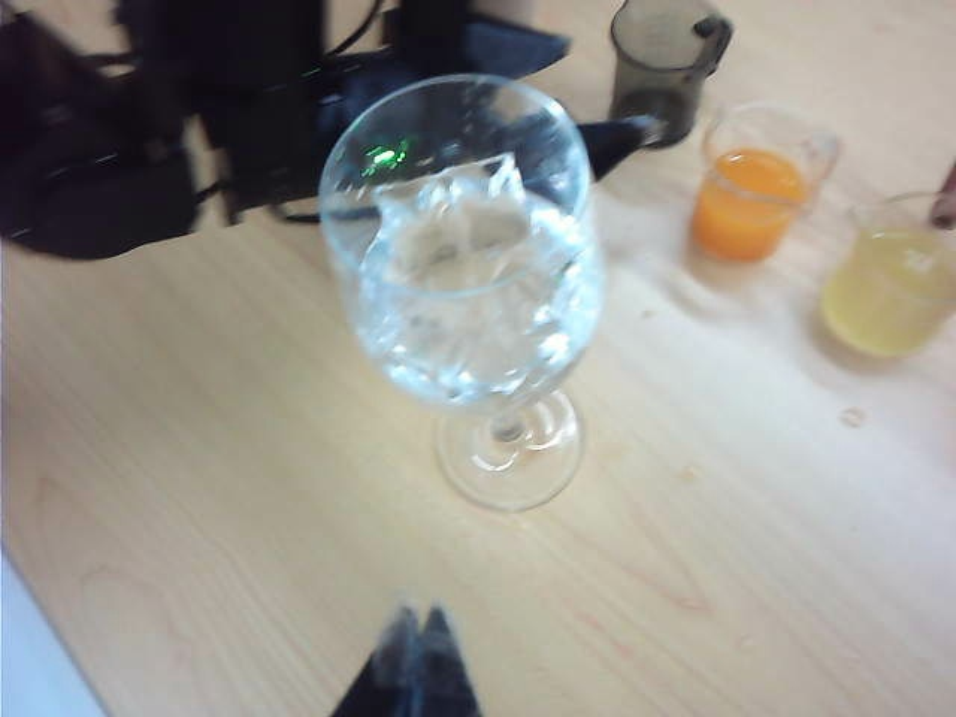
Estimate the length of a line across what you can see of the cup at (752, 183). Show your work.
Physical span ≈ 5.6 cm
Edges: (705, 156), (801, 211)
Span in pixels = √((801 - 705)² + (211 - 156)²) = 111 px
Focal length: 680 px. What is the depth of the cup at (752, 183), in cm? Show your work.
Distance = focal length · physical span / span in pixels = 680 · 5.6 / 111 = 34.3 cm
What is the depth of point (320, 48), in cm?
26.3
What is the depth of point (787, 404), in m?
0.335
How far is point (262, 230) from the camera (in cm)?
40.9
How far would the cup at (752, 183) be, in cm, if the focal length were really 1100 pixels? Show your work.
Distance = focal length · physical span / span in pixels = 1100 · 5.6 / 111 = 55.5 cm
